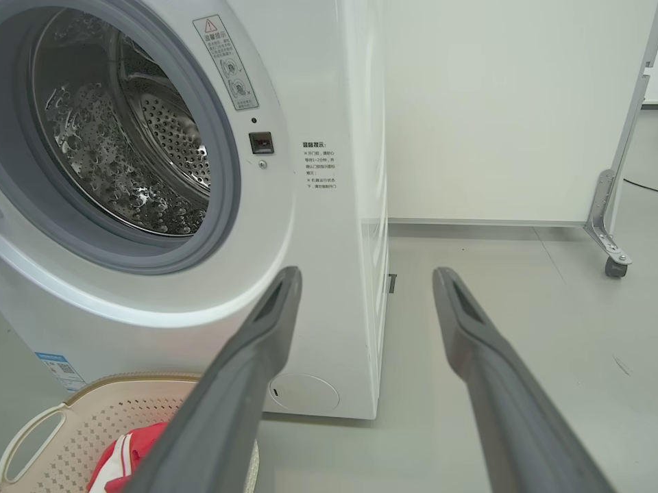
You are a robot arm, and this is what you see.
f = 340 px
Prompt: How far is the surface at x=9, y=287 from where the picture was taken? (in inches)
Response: 19.1 in

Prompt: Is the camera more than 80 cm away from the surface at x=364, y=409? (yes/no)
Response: no

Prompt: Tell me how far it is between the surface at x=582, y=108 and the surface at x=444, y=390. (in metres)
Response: 0.705 m

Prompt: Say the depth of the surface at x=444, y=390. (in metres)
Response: 0.577 m

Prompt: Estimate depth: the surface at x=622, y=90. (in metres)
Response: 0.686 m

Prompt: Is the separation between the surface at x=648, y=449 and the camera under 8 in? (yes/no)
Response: no

